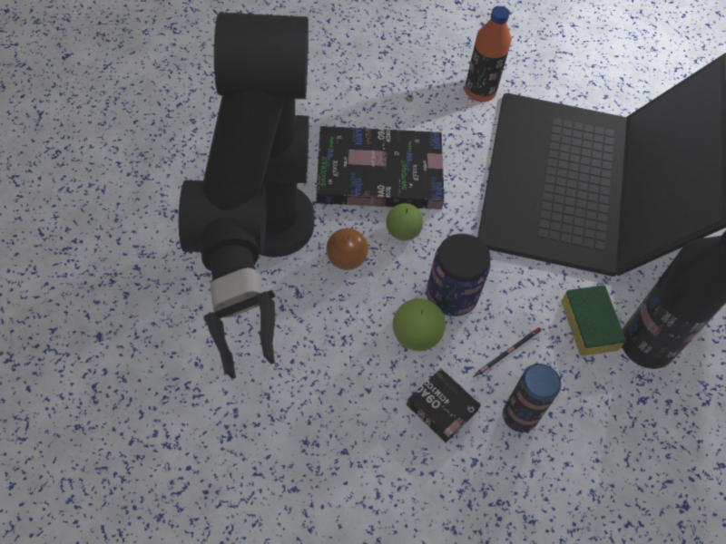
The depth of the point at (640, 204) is 4.4 ft.
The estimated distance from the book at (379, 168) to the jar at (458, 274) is 1.0 ft.
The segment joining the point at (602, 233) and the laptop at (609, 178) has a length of 0.4 ft.
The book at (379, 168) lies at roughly 4.5 ft from the camera.
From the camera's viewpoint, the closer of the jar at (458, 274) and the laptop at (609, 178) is the jar.
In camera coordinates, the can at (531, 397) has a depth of 3.5 ft.
